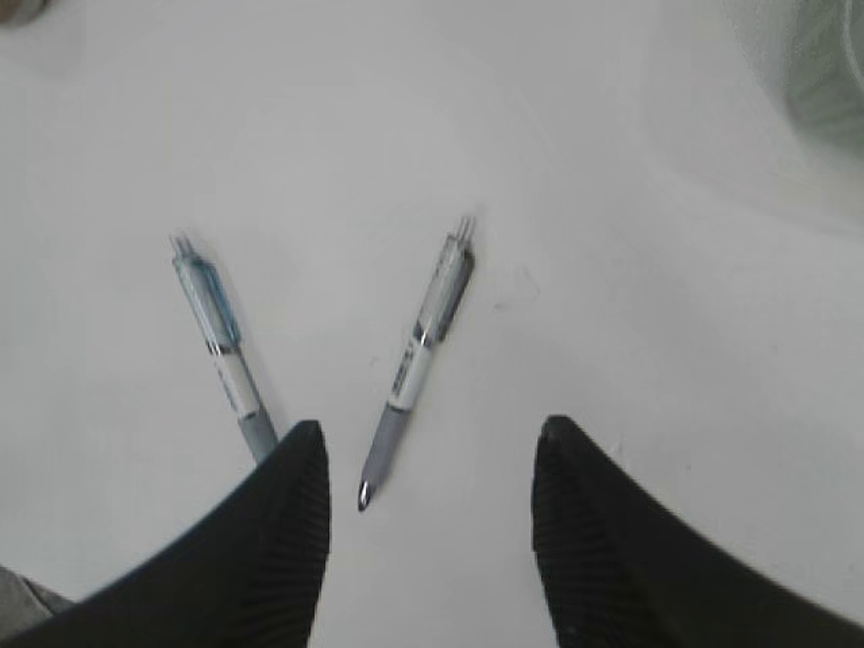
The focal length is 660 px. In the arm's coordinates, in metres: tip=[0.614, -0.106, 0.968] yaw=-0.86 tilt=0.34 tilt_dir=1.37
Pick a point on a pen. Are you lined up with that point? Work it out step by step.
Pen: at (454, 266)
Spot straight below the gripper: (505, 294)
Gap right in the image ≈ -0.021 m
Gap up in the image ≈ 0.012 m
Image right, in the arm's axes = (cos(yaw), sin(yaw)) = (cos(-0.86), sin(-0.86)) = (0.652, -0.758)
Image up, in the arm's axes = (-sin(yaw), cos(yaw)) = (0.758, 0.652)
Move = gap right · image right + gap up · image up = -0.021 · (0.652, -0.758) + 0.012 · (0.758, 0.652) = (-0.005, 0.024) m
New position = tip + move = (0.614, -0.106) + (-0.005, 0.024) = (0.609, -0.082) m
Distance to move = √((-0.005)² + 0.024²) = 0.025 m
Lined up (within 0.02 m)? 0.025 ≥ 0.02, so no
